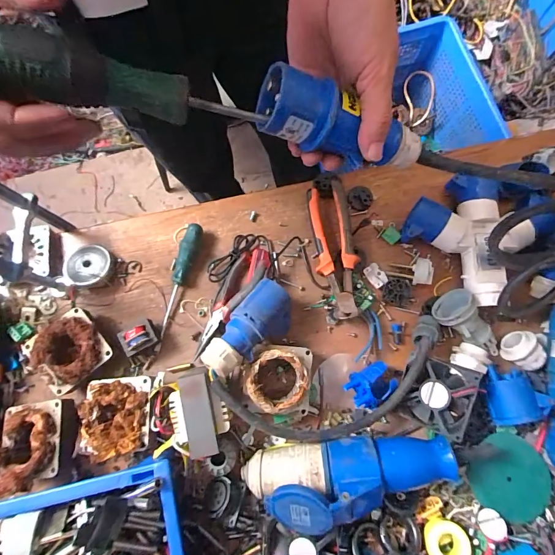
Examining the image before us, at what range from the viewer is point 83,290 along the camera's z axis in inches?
18.34

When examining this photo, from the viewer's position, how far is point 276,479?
374 millimetres

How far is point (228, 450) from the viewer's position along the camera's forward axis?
1.327 feet

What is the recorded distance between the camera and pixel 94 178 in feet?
4.19

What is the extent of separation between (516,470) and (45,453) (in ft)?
1.80

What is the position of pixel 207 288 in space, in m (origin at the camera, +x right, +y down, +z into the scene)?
(-0.098, 0.015, 0.478)

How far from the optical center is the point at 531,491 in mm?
399

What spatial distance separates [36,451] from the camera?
0.38 meters

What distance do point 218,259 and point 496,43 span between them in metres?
1.50

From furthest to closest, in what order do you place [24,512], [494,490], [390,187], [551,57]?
[551,57] > [390,187] > [494,490] > [24,512]

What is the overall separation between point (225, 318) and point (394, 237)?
0.26 meters

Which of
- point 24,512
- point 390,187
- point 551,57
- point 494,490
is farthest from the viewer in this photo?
point 551,57

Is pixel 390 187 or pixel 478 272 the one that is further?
pixel 390 187

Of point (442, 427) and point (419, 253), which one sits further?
point (419, 253)

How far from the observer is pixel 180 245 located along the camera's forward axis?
47.3 cm

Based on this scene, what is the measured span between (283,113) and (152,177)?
1.17 meters

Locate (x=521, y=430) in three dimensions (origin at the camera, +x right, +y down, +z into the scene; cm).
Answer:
(31.2, 19.5, 43.6)

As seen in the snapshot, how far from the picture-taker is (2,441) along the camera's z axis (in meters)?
0.40

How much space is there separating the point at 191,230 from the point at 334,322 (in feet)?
0.77

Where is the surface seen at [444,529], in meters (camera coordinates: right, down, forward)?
(0.193, 0.292, 0.395)

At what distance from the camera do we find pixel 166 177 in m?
1.17

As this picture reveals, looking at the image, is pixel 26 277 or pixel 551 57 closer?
pixel 26 277

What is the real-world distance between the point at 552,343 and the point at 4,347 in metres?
0.69
